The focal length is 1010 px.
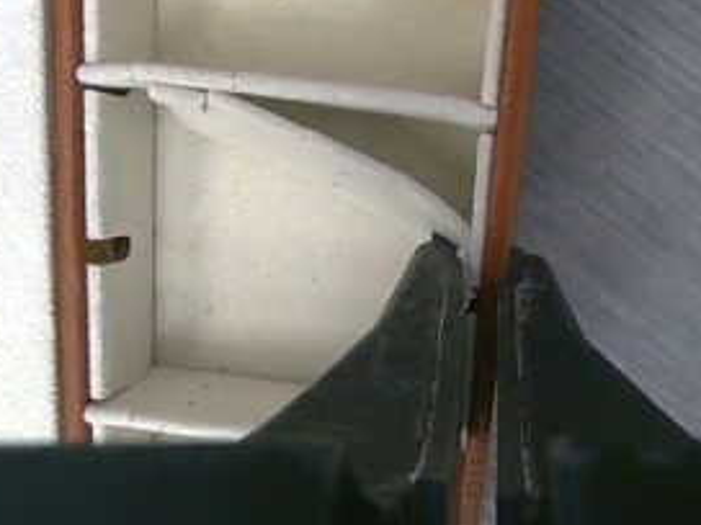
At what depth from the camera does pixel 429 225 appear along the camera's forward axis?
14.4cm

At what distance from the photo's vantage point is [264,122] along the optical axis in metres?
0.14

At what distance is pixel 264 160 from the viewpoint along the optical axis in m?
0.15

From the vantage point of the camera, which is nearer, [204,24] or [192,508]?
[192,508]

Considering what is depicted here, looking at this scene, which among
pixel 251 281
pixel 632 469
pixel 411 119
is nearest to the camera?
pixel 632 469

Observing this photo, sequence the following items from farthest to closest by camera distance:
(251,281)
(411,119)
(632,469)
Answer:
(251,281) > (411,119) > (632,469)

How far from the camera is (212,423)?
0.16 m

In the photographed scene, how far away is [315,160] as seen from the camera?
145 millimetres

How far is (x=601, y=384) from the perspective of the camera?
0.301ft

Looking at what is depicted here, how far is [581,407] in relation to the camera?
0.09m

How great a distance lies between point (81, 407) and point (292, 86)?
0.06 m

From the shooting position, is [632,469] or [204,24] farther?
[204,24]

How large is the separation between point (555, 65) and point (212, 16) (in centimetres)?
5.2

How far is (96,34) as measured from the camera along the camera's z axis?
140mm

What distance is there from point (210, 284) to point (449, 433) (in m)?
0.09

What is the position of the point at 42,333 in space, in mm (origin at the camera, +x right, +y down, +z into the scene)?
(-44, 10, 156)

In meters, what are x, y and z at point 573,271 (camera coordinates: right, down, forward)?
(0.038, 0.002, 0.169)

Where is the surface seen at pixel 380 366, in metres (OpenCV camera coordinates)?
(0.003, 0.010, 0.099)

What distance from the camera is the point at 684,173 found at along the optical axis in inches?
6.20

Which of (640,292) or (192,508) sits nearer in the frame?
(192,508)

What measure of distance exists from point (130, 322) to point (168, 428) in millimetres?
17

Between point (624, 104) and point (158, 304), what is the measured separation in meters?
0.08

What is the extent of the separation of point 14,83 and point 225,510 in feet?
0.39
